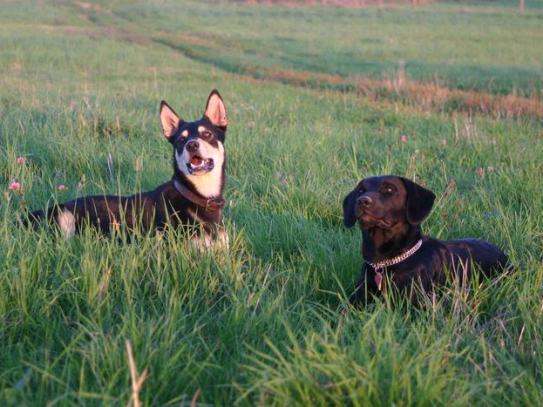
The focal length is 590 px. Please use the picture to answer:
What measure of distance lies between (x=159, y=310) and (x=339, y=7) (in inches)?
2087

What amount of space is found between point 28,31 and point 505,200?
102 ft

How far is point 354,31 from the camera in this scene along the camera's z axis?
3606 cm

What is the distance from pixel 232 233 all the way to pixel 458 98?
9.94 meters

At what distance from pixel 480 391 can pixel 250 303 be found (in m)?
1.04

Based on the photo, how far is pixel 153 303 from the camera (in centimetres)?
282

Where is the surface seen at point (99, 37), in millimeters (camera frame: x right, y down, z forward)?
(-8594, -8288, 29315)

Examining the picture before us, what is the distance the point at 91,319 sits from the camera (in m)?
2.44

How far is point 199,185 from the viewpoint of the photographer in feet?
14.3

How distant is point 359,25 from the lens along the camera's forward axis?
39688 millimetres

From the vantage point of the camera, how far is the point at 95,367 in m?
2.13

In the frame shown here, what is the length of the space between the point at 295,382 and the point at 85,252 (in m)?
1.45

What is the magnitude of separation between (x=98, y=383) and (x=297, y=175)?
12.1 ft

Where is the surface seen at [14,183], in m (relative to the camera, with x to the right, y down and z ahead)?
(-1.60, -0.13, 3.65)

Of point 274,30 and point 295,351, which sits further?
point 274,30

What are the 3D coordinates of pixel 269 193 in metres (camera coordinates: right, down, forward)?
(-0.01, -0.09, 4.99)

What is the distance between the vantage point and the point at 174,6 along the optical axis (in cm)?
5083

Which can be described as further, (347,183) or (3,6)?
(3,6)

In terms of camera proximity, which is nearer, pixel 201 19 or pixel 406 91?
pixel 406 91

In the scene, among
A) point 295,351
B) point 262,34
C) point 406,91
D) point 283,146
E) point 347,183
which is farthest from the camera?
point 262,34

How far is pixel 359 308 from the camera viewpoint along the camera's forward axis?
126 inches

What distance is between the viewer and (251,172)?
5.78 meters

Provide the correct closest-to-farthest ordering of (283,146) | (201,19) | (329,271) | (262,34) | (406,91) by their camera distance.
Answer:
(329,271)
(283,146)
(406,91)
(262,34)
(201,19)
